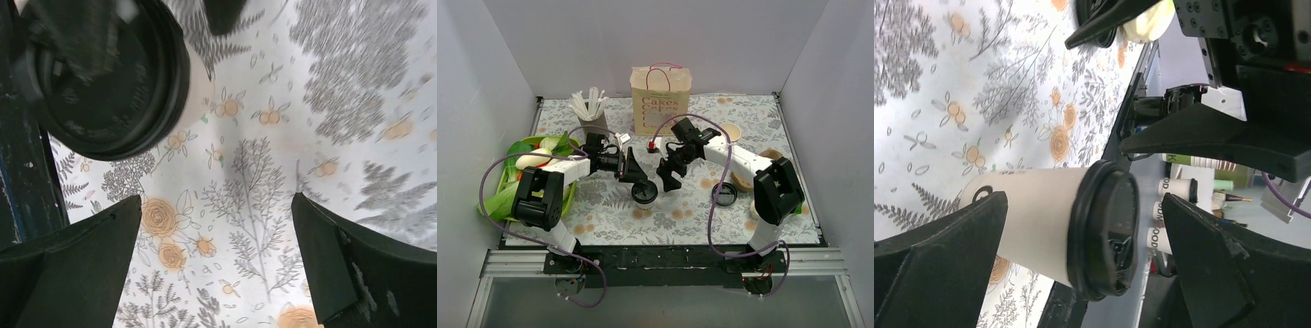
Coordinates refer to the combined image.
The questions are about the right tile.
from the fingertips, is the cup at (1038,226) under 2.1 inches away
Yes

